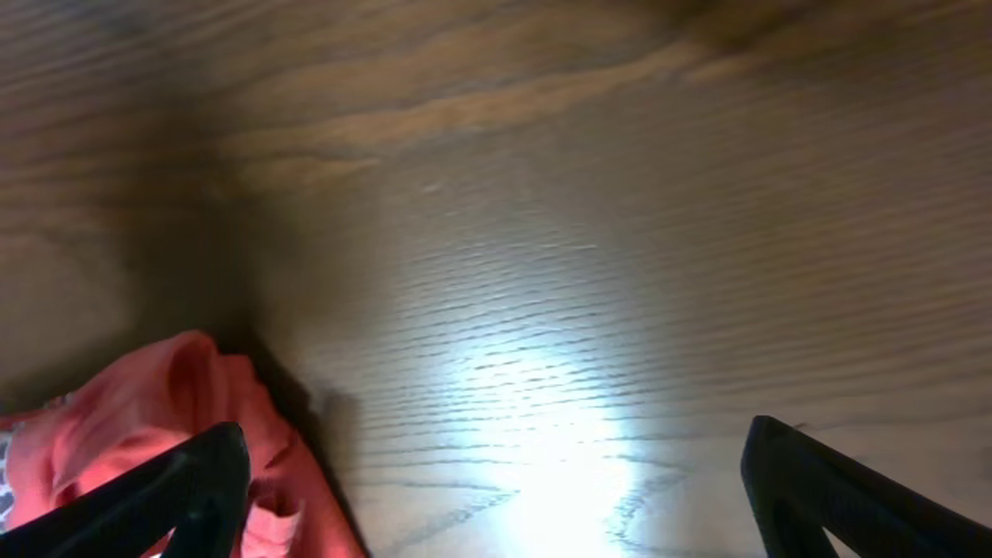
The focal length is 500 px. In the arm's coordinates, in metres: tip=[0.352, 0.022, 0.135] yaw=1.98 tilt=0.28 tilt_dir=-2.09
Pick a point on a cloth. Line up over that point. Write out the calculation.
Cloth: at (177, 388)
Spot straight below the gripper: (547, 288)
Gap right in the image ≈ -0.162 m
Gap up in the image ≈ -0.042 m
Image right, in the arm's axes = (cos(yaw), sin(yaw)) = (cos(1.98), sin(1.98)) = (-0.398, 0.917)
Image up, in the arm's axes = (-sin(yaw), cos(yaw)) = (-0.917, -0.398)
Move = gap right × image right + gap up × image up = -0.162 × (-0.398, 0.917) + (-0.042) × (-0.917, -0.398) = (0.103, -0.132) m
Goal = tip + move = (0.352, 0.022) + (0.103, -0.132) = (0.455, -0.110) m
Distance to move = √(0.103² + (-0.132)²) = 0.167 m
Lined up already (within 0.02 m)? 0.167 ≥ 0.02, so no
